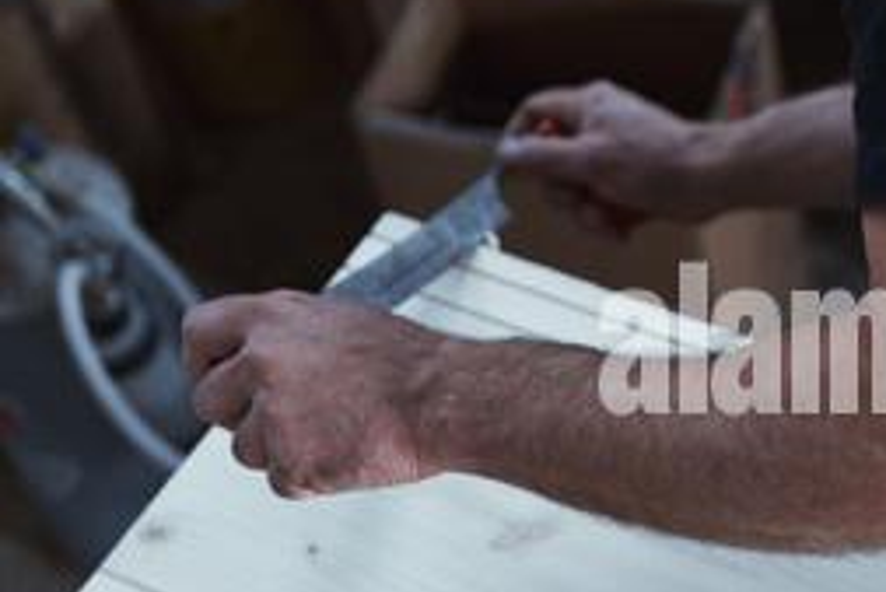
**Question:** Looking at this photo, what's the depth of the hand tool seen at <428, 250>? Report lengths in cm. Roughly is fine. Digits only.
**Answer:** 147

